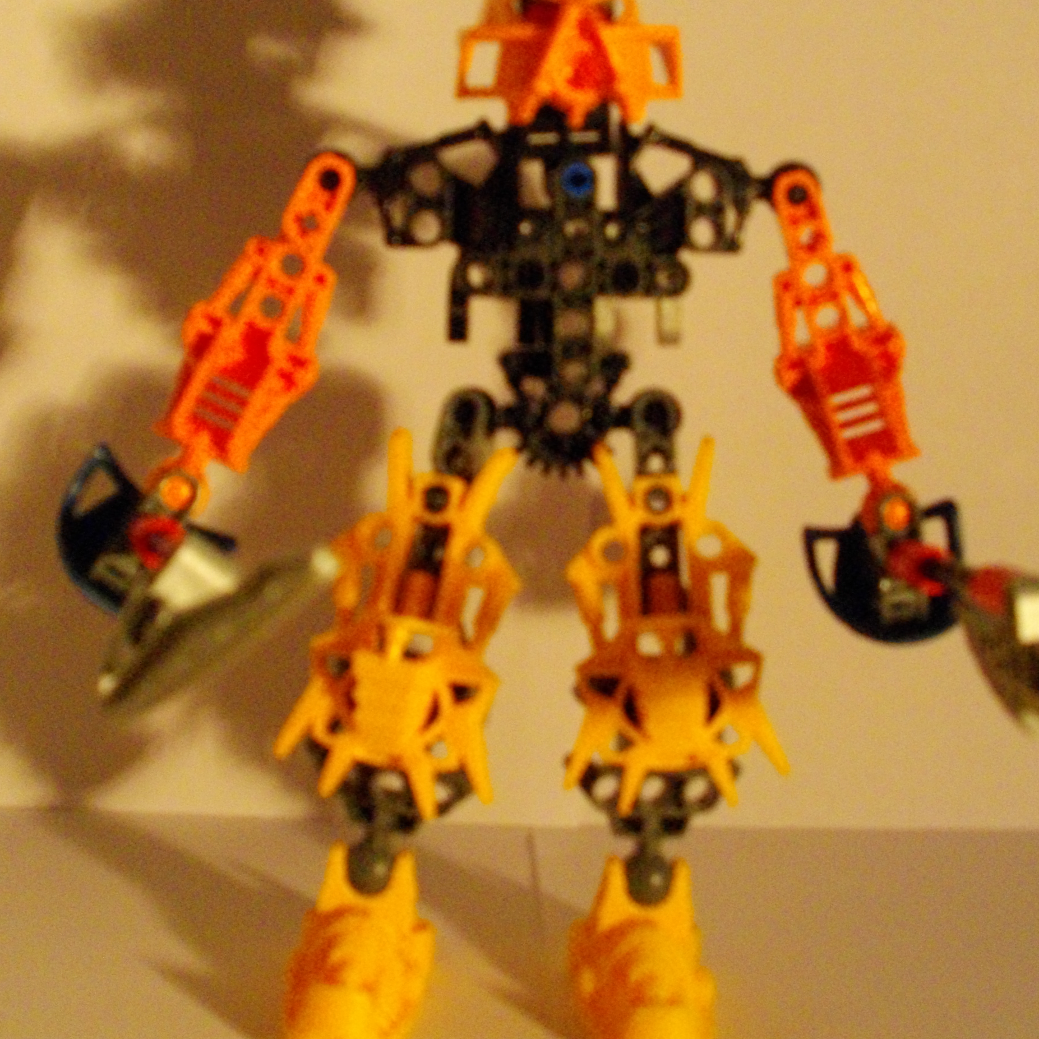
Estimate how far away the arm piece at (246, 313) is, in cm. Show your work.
Edges: (339, 154), (170, 507)
True span ≈ 6.6 cm
Span in pixels = √((339 - 170)² + (507 - 154)²) = 391 px
Focal length ≈ 1890 px
Depth = focal length · true span / span in pixels = 1890 · 6.6 / 391 = 31.9 cm
